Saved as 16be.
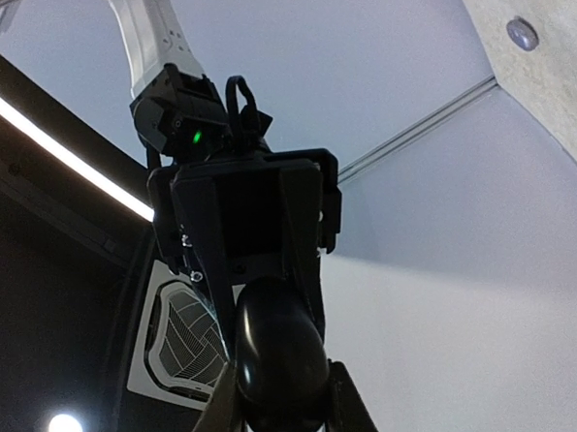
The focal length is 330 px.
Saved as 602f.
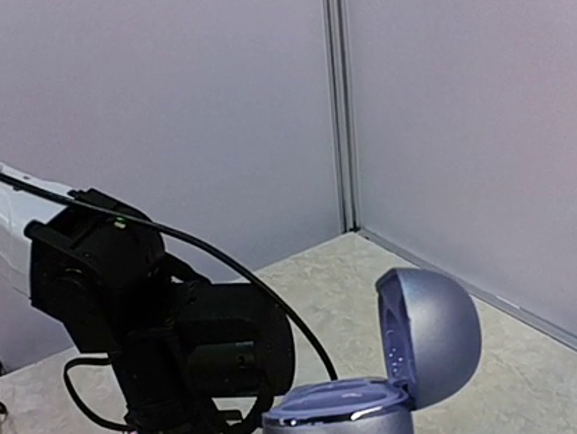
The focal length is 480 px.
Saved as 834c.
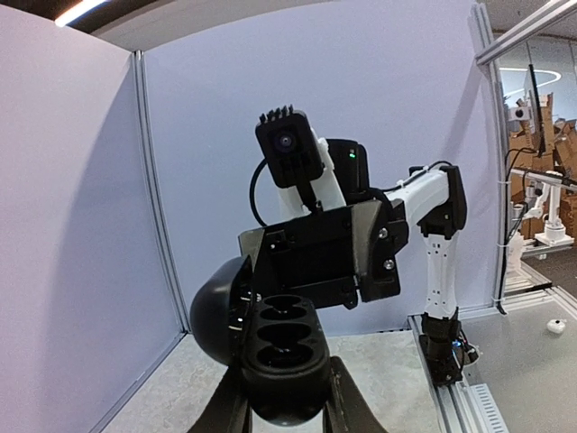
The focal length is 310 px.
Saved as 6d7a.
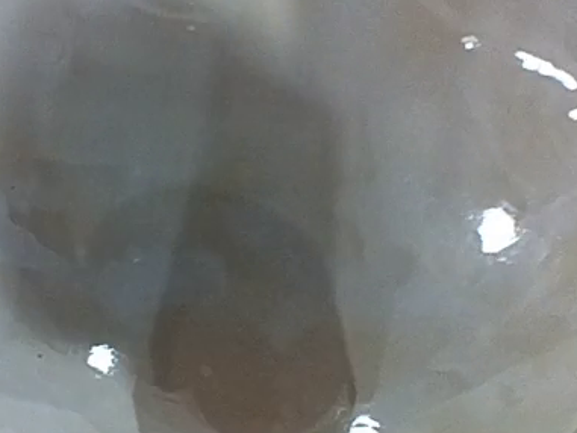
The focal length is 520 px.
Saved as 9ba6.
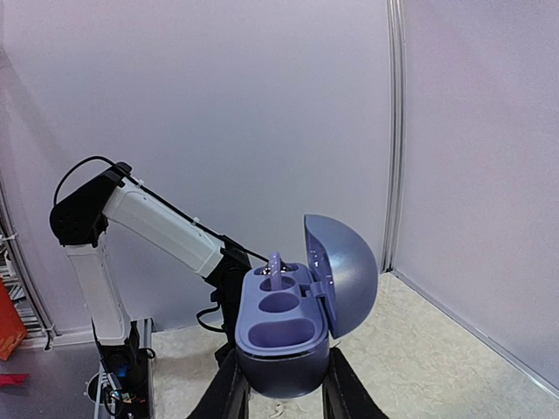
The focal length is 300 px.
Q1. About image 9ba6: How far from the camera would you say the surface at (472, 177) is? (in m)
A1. 0.578

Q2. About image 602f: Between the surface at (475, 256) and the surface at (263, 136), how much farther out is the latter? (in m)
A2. 0.128

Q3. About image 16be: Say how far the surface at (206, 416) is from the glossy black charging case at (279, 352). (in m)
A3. 0.025

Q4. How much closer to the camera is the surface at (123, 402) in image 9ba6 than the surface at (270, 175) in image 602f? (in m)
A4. 0.444

